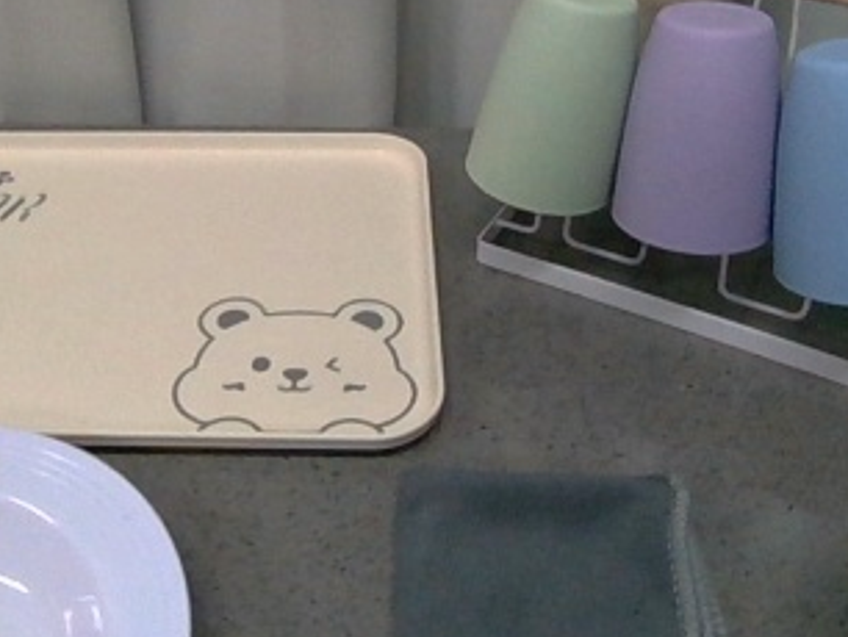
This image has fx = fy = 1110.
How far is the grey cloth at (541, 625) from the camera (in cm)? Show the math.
Physical size ≈ 12.1 cm
Opposite edges: (394, 625), (721, 625)
Size in pixels = 721 − 394 = 327 px
Distance from the camera = focal length × physical size ÷ size in pixels = 1110 × 12.1 ÷ 327 = 41.1 cm
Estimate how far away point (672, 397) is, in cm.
52.8
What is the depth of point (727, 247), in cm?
52.3
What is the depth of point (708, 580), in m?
0.427
